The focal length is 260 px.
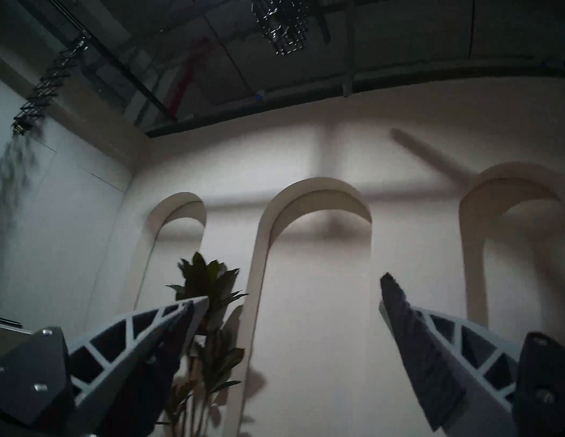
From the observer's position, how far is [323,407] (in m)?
1.390

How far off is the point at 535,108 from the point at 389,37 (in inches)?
97.76

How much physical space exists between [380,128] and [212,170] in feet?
4.746

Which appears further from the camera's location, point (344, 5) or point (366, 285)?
point (344, 5)

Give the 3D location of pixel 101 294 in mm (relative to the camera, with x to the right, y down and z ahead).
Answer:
(-1694, 696, 2277)

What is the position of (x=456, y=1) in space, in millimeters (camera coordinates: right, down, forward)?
(2066, -2659, 2524)

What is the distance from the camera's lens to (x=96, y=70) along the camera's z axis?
3.573 meters

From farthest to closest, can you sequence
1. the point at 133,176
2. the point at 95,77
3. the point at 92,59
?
the point at 95,77, the point at 92,59, the point at 133,176

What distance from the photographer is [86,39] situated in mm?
1646

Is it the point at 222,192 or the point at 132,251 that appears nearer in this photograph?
the point at 222,192

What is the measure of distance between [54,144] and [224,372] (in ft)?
7.734

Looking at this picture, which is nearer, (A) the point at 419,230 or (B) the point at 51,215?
(A) the point at 419,230

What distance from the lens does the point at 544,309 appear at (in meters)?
1.126

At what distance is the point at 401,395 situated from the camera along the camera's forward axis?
1125mm

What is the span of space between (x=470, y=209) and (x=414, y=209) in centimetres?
41.8

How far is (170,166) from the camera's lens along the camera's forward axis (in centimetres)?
263.6

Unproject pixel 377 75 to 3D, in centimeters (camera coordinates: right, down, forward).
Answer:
(76.5, -117.0, 202.6)

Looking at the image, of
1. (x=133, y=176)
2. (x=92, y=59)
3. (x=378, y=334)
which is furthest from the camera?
(x=92, y=59)

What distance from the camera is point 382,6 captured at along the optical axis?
9.490ft

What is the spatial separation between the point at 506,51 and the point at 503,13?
0.558 metres

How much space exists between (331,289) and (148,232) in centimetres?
183.9

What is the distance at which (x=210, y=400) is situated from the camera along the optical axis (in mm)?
1484

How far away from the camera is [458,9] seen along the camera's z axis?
8.496ft
